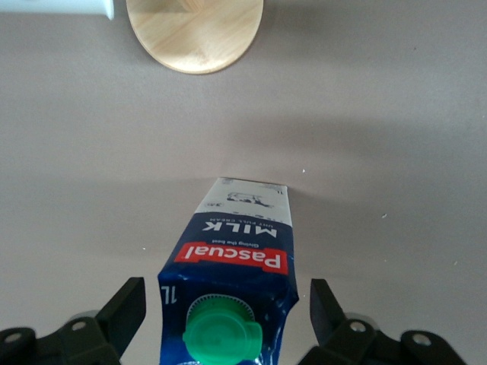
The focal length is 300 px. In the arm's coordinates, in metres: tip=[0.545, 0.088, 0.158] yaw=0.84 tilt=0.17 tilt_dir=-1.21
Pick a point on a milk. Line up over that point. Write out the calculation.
Milk: at (237, 252)
Where the gripper would land: (227, 297)
Gap right in the image ≈ 0.006 m
Gap up in the image ≈ 0.026 m
Image right, in the arm's axes = (cos(yaw), sin(yaw)) = (cos(0.84), sin(0.84)) = (0.667, 0.745)
Image up, in the arm's axes = (-sin(yaw), cos(yaw)) = (-0.745, 0.667)
Move = gap right × image right + gap up × image up = 0.006 × (0.667, 0.745) + 0.026 × (-0.745, 0.667) = (-0.015, 0.022) m
Goal = tip + move = (0.545, 0.088) + (-0.015, 0.022) = (0.530, 0.110) m
Distance to move = √((-0.015)² + 0.022²) = 0.027 m
Lined up before moving (within 0.02 m)? 0.027 ≥ 0.02, so no
